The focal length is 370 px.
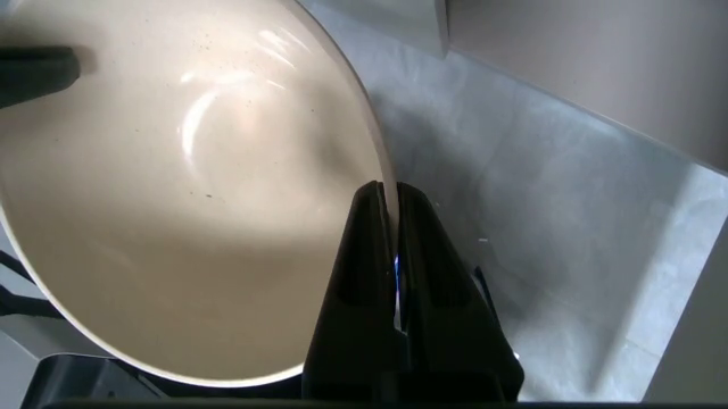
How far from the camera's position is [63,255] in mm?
160

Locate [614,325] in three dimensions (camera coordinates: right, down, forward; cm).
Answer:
(39.3, 19.2, 57.9)

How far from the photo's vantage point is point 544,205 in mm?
592

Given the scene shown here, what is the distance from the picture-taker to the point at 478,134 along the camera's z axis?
60.8 centimetres

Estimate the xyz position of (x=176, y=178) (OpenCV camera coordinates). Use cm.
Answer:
(-9.3, -1.2, 18.6)

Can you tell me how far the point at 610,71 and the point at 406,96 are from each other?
298mm

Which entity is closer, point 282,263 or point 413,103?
point 282,263

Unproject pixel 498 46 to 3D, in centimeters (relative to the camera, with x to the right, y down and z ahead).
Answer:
(16.1, -18.6, 44.2)

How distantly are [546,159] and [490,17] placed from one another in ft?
0.822

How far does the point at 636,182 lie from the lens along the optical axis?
55.5 cm

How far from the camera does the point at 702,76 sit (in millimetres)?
388

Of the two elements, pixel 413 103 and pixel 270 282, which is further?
pixel 413 103

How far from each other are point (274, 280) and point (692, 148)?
466 mm

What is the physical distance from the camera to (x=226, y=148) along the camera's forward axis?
180 mm

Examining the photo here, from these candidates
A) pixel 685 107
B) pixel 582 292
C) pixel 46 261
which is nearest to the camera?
pixel 46 261

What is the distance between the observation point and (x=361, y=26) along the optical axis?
0.641 m

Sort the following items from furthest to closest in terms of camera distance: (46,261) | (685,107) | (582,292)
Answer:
(582,292) → (685,107) → (46,261)

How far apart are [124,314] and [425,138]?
0.537m

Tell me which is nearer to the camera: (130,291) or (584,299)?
(130,291)

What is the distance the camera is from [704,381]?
1.278ft

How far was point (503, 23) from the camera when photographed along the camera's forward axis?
1.434 feet

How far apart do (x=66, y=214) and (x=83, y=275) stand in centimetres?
2.9
